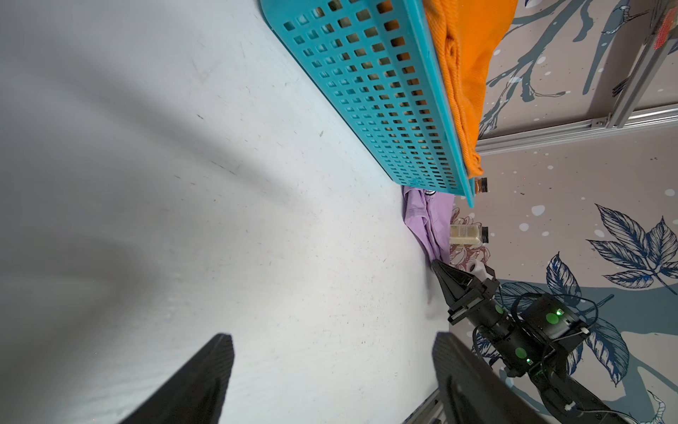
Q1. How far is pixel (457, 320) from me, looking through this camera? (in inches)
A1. Its depth is about 17.2 inches.

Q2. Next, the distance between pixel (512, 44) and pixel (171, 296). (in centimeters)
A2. I'd say 79.6 centimeters.

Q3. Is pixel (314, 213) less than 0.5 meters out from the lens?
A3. Yes.

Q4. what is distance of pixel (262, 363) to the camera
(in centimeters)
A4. Looks like 15.6 centimeters.

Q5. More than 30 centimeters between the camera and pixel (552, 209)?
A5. Yes.

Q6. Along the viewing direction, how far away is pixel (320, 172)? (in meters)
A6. It's about 0.216 meters away.

